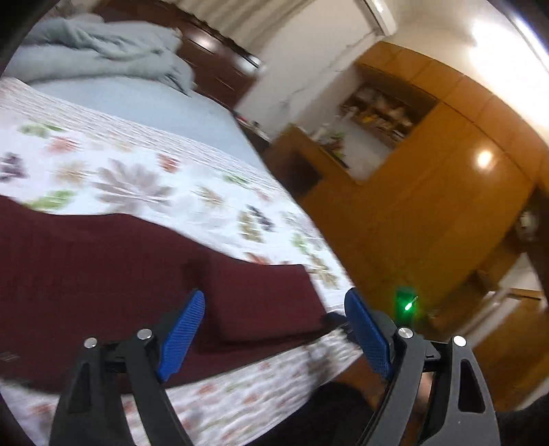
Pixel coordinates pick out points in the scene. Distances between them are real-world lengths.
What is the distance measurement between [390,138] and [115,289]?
2461 mm

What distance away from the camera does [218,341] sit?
22.4cm

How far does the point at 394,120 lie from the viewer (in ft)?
5.947

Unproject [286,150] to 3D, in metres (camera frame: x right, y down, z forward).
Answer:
(0.146, -0.946, 2.245)

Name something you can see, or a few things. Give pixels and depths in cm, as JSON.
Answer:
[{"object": "pants", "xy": [102, 274], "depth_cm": 16.8}]

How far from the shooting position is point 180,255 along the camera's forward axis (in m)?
0.268

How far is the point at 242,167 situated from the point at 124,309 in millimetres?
654

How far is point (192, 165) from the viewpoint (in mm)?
510

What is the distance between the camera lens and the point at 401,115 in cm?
173.9

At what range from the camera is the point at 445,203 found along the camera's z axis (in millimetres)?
1111

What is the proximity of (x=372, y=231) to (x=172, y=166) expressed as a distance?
56.74 inches

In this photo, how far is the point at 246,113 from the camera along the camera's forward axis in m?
1.967

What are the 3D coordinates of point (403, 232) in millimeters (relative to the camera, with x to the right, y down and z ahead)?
(933, -11, 1313)

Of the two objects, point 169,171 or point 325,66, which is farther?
point 325,66

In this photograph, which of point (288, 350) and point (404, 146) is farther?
point (404, 146)

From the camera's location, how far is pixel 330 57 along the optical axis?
5.740ft

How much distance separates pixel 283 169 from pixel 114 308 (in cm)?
230.3

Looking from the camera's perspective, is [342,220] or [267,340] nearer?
[267,340]
